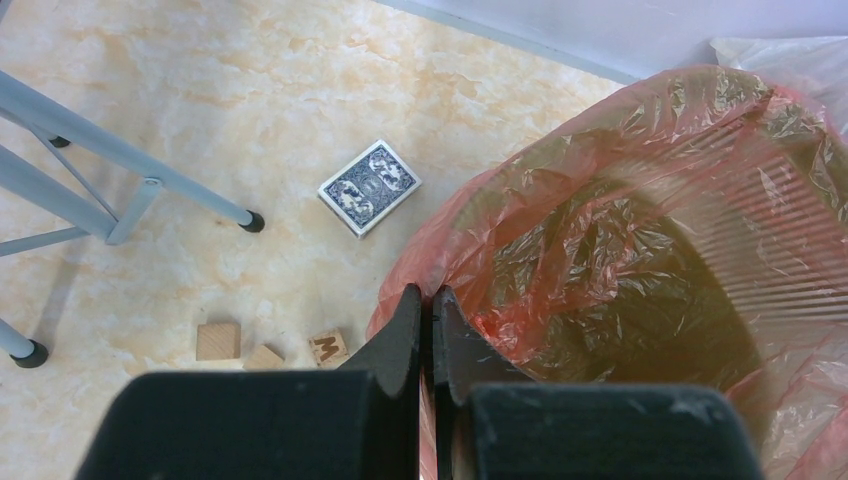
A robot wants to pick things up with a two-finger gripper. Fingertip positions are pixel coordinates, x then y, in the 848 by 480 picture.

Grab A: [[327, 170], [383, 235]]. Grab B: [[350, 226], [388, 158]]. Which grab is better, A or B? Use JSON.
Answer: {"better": "A", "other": "too_narrow"}

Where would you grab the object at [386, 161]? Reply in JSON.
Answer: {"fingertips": [[341, 161], [398, 221]]}

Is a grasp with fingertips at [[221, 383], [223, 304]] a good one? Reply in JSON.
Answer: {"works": true}

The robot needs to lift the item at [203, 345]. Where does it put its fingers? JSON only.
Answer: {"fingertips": [[189, 345], [253, 339]]}

